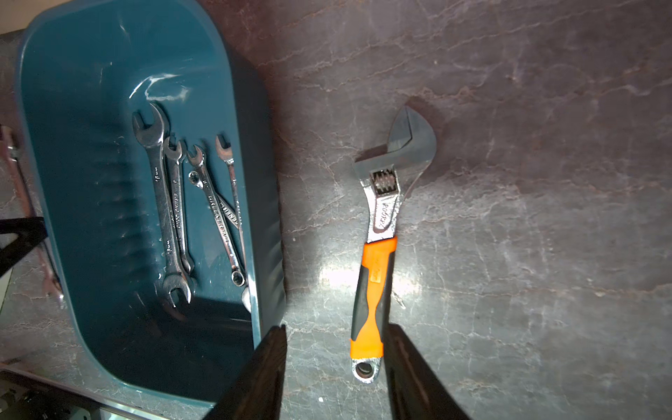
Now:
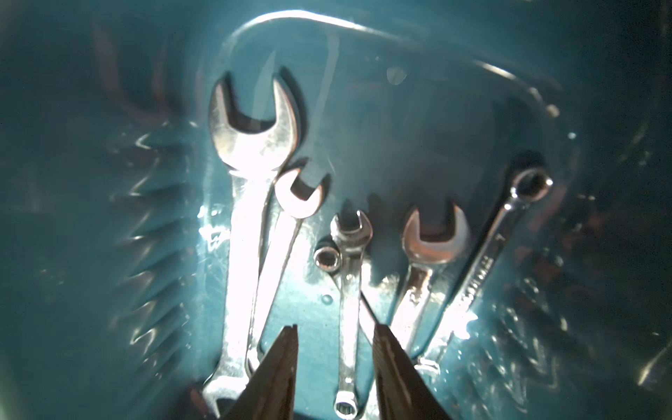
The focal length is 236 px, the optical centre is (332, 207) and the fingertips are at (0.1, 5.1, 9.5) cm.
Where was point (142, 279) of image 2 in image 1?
[118, 215]
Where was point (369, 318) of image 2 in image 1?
[226, 205]
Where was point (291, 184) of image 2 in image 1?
[168, 145]
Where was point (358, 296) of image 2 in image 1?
[214, 193]
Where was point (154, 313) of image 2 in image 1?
[128, 235]
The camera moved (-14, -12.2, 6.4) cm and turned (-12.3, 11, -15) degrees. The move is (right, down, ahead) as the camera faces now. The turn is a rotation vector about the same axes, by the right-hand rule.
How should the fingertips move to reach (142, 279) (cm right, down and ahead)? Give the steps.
Match in image 1: (118, 215)
Lens distortion: small
With the camera's turn undone = (118, 215) rotated by (12.3, -11, 15) degrees = (17, 80)
Parallax in y = 80 - 279 = -199 px
Pixels from centre = 80 - 207 = -127 px
Depth = (focal length * move down - pixels from centre * move ahead) / parallax = (236 * (-12.2) - (-127) * 6.4) / (-199) = (-2879.2 - (-812.8)) / (-199) = -2066.4 / (-199) = 10.4 cm
Right of the camera: about -8.4 cm
Down from the camera: about 3.0 cm
Offset = (right, down, depth) - fingertips = (-8.4, 3.0, 10.4) - (0.1, 5.1, 9.5) = (-8.5, -2.1, 0.9) cm
Between the fingers? no
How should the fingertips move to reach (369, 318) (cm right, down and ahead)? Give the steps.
Match in image 1: (226, 205)
Lens distortion: small
With the camera's turn undone = (226, 205) rotated by (12.3, -11, 15) degrees = (172, 112)
Parallax in y = 112 - 318 = -206 px
Pixels from centre = 112 - 207 = -95 px
Depth = (focal length * move down - pixels from centre * move ahead) / parallax = (236 * (-12.2) - (-95) * 6.4) / (-206) = (-2879.2 - (-608)) / (-206) = -2271.2 / (-206) = 11.0 cm
Right of the camera: about 1.7 cm
Down from the camera: about 4.8 cm
Offset = (right, down, depth) - fingertips = (1.7, 4.8, 11.0) - (0.1, 5.1, 9.5) = (1.6, -0.3, 1.5) cm
Between the fingers? maybe
